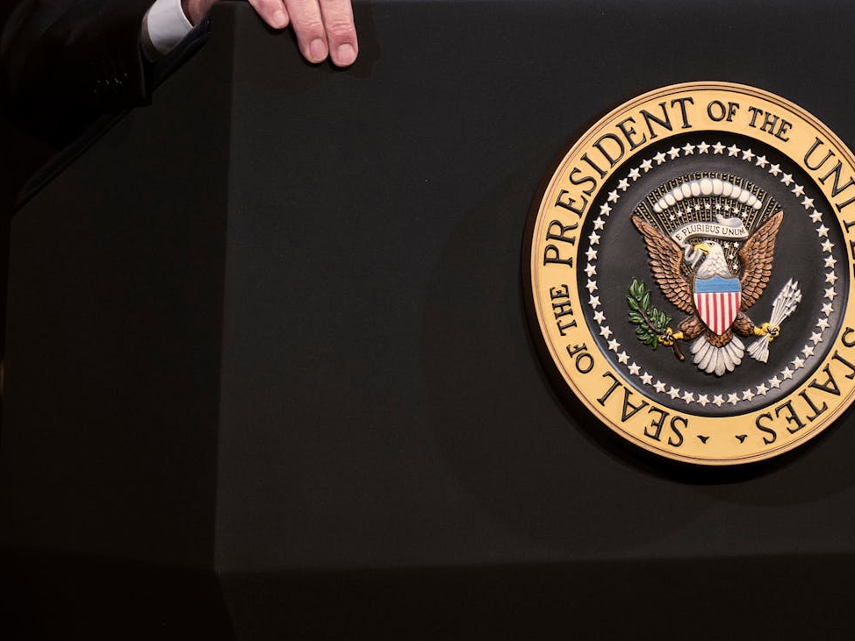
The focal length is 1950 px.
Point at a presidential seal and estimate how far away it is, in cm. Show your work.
Pixel: (711, 274)
Edge pixels: (655, 90), (771, 454)
Size in pixels = sqrt((771 - 655)**2 + (454 - 90)**2) = 382 px
Physical size ~ 34.9 cm
Depth = focal length * physical size / size in pixels = 1950 * 34.9 / 382 = 178.2 cm
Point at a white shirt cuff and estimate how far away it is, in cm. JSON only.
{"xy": [168, 18], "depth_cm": 205.3}
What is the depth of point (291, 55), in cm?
179.5
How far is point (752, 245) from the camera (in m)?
1.79
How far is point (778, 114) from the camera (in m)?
1.80
